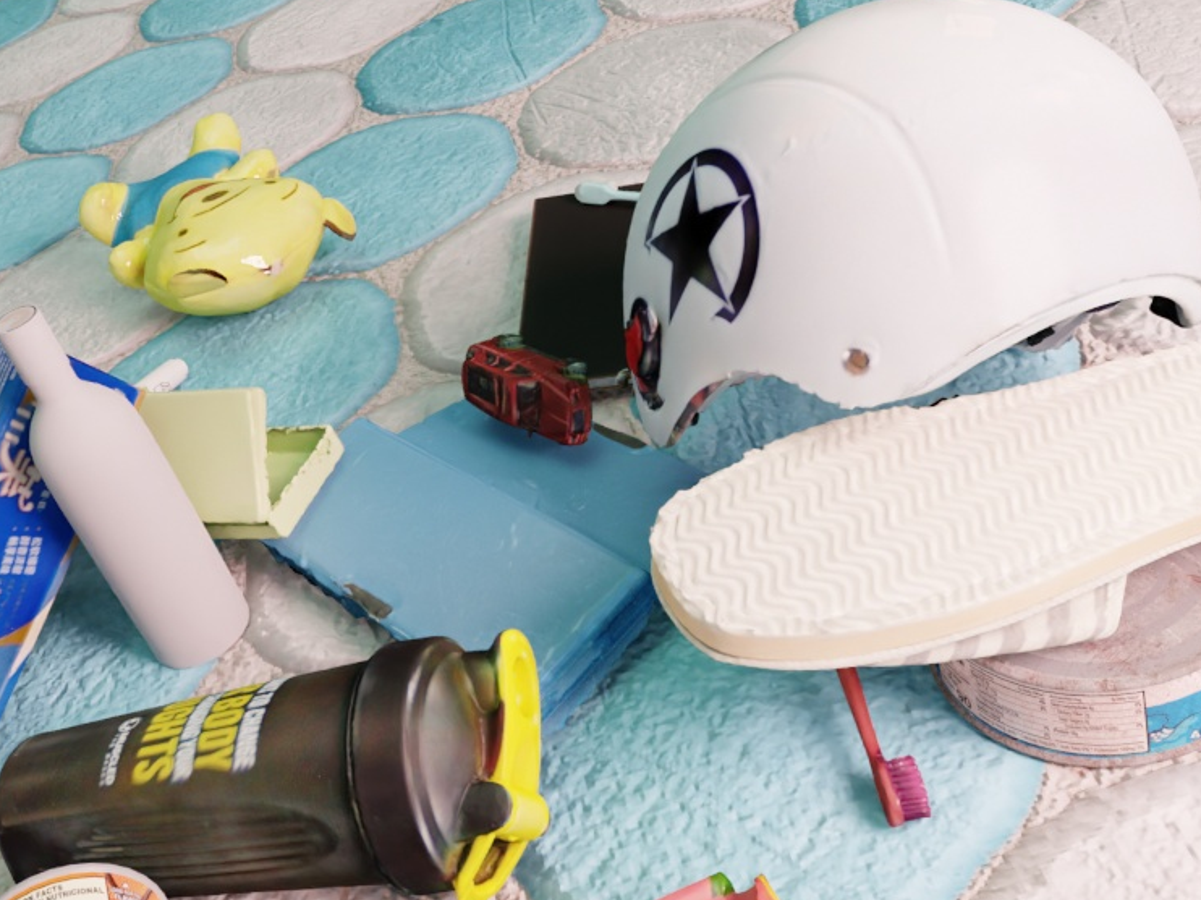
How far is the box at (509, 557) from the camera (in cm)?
72.0
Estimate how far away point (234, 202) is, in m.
0.987
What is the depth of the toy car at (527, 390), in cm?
75.9
